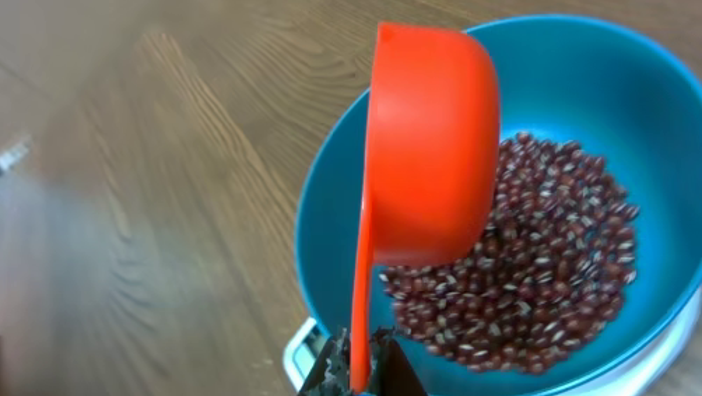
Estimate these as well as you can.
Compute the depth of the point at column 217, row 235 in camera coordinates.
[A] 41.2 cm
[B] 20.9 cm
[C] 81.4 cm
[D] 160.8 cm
[A] 41.2 cm
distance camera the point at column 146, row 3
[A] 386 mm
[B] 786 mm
[B] 786 mm
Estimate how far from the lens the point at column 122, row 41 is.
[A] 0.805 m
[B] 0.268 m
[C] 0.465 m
[A] 0.805 m
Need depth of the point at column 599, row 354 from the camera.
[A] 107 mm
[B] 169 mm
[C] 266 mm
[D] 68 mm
[B] 169 mm
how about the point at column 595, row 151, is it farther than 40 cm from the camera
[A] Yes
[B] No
[B] No
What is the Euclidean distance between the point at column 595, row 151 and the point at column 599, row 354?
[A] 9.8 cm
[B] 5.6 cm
[A] 9.8 cm
